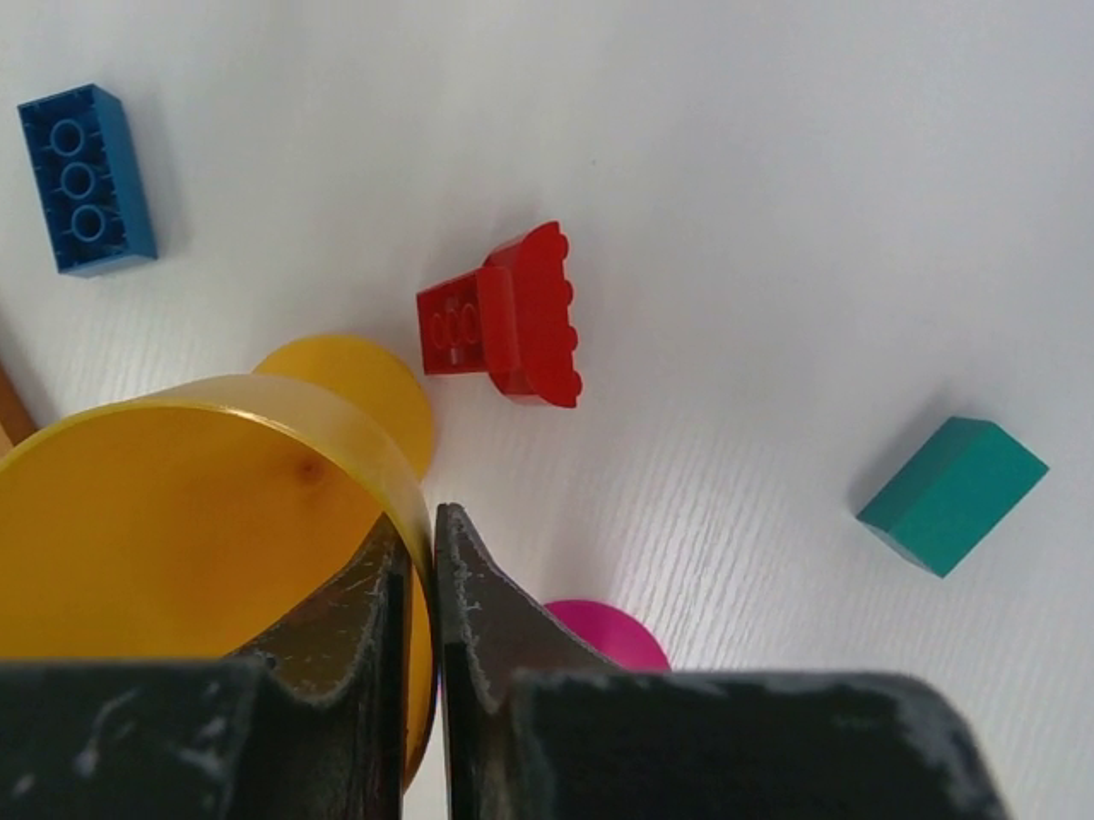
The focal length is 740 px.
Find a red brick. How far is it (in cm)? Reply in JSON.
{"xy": [506, 316], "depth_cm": 23.5}
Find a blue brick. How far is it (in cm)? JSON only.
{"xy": [86, 178], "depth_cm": 27.9}
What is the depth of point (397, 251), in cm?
28.3
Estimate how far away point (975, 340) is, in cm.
26.4
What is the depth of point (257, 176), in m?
0.29
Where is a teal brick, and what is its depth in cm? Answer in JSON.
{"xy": [951, 497], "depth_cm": 24.6}
